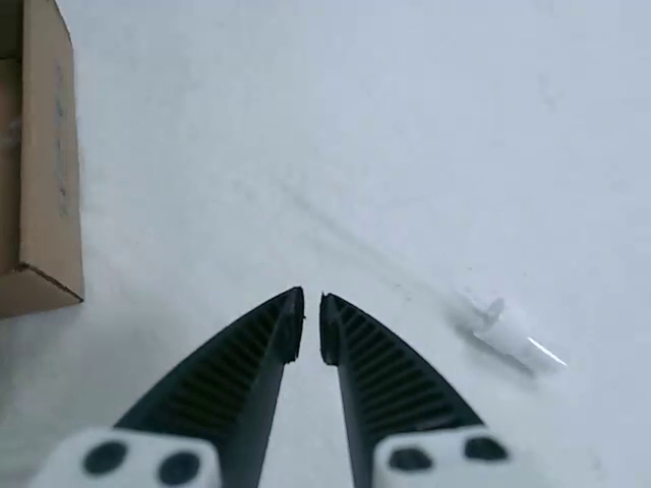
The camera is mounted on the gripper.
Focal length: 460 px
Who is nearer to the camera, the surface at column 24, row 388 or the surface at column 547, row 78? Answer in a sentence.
Of the surface at column 547, row 78 and the surface at column 24, row 388, the one nearer the lens is the surface at column 24, row 388.

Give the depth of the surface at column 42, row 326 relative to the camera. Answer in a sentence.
Relative to the camera, the surface at column 42, row 326 sits at a depth of 8.3 in.

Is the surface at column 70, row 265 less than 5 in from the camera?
No

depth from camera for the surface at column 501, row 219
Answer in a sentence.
The surface at column 501, row 219 lies at roughly 10.4 in from the camera.

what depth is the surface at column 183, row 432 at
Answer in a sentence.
From the lens, the surface at column 183, row 432 is about 3.2 in away.

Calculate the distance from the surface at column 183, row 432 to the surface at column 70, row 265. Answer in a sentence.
Between the surface at column 183, row 432 and the surface at column 70, row 265, the distance is 6.2 in.

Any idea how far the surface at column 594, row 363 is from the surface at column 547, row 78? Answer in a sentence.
The direct distance between the surface at column 594, row 363 and the surface at column 547, row 78 works out to 7.4 in.

